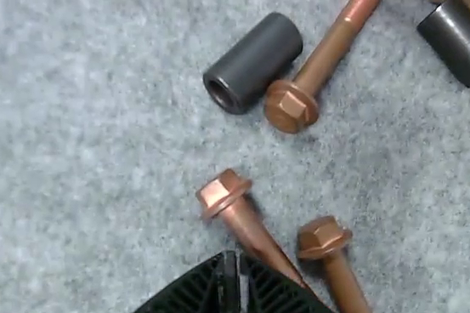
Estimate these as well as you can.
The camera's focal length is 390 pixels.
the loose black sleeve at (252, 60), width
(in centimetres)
About 1.6 cm
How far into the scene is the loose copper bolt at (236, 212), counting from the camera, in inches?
About 4.8 in
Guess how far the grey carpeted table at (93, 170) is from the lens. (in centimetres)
About 12.1 cm
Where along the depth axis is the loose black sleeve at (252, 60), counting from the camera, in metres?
About 0.123 m
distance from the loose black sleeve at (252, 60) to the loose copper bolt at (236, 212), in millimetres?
About 48 mm
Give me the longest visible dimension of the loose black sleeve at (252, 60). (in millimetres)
About 37 mm
